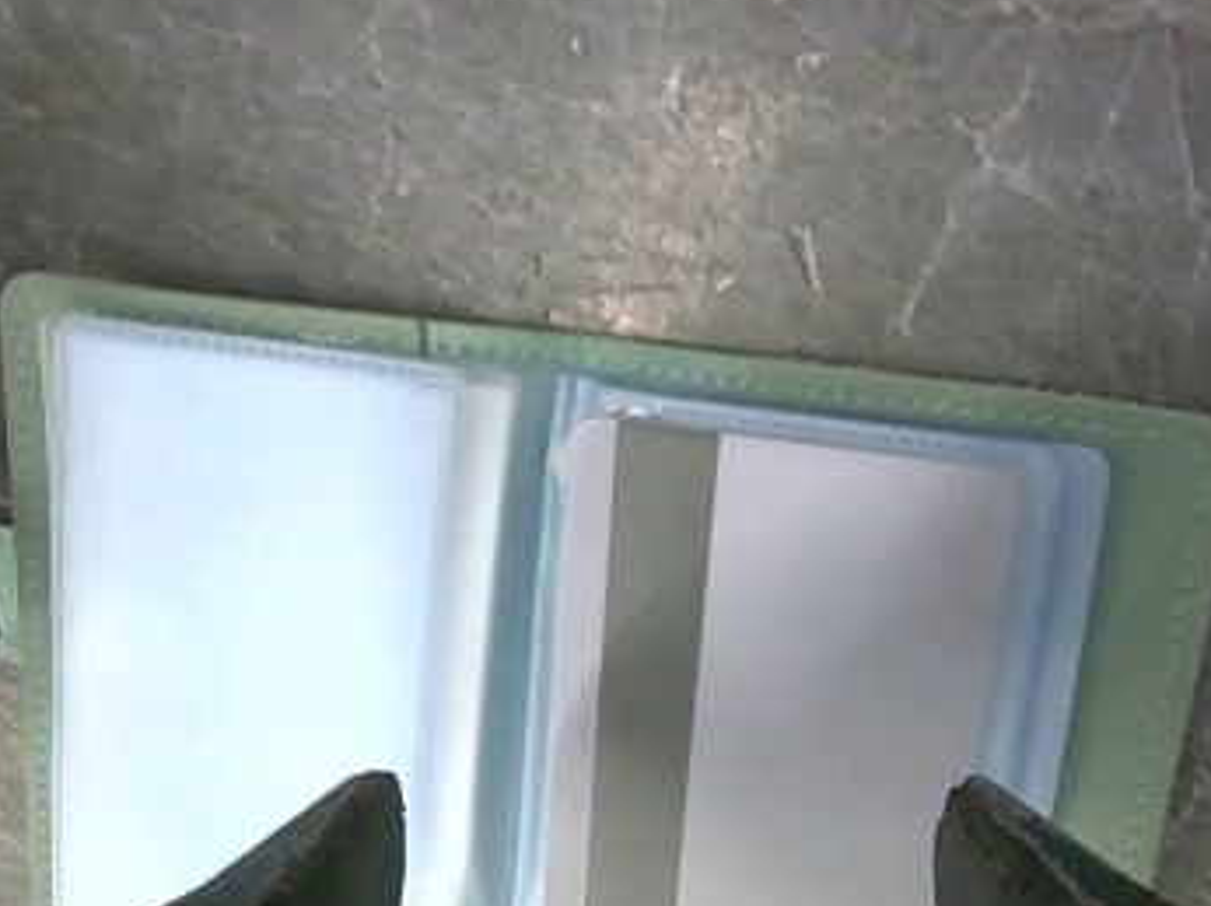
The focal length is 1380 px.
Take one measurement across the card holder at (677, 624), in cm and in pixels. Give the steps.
Actual size ≈ 17.0 cm
Edge pixels: (27, 643), (1166, 784)
Size in pixels = √((1166 - 27)² + (784 - 643)²) = 1148 px
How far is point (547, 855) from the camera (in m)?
0.191
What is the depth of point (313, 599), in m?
0.193
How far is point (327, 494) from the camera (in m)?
0.190
